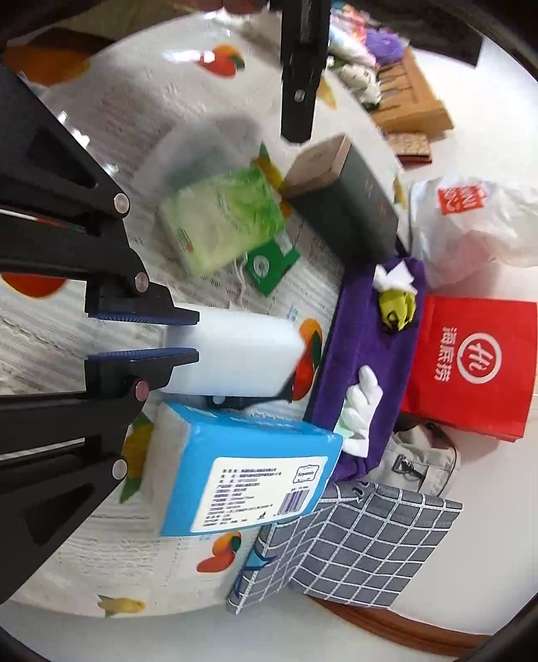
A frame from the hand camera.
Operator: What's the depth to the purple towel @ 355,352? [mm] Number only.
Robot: 241
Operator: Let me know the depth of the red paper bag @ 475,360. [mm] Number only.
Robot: 301
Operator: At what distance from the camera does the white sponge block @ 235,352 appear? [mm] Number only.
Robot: 138
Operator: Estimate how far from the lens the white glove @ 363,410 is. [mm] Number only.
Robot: 286
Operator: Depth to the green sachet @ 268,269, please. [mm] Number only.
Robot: 208
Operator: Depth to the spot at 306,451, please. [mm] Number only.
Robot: 181
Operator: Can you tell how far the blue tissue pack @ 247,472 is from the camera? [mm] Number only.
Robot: 147
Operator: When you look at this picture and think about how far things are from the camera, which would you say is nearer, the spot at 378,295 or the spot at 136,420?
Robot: spot at 136,420
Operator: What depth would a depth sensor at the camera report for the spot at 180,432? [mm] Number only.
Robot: 130
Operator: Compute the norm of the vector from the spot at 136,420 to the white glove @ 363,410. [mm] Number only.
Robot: 254
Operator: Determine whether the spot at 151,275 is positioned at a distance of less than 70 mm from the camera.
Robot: no
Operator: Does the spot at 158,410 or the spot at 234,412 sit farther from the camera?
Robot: spot at 234,412
